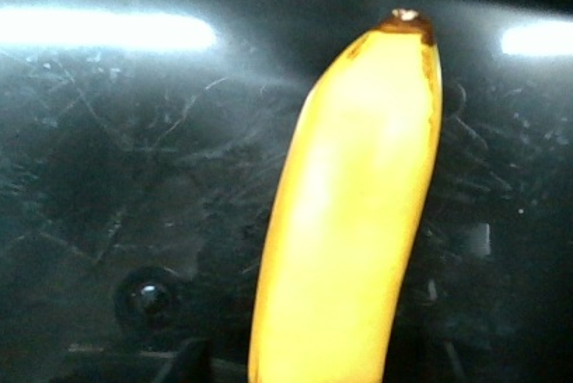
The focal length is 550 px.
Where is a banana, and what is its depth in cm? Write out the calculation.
Position in the image: (353, 184)
Edge pixels: (264, 253), (405, 266)
Apparent span = sqrt((405 - 264)^2 + (266 - 253)^2) = 142 px
Real span ≈ 3.2 cm
Distance from the camera = focal length * real span / apparent span = 550 * 3.2 / 142 = 12.4 cm
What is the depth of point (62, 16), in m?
0.156
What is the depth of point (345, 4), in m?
0.150
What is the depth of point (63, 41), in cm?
15.8
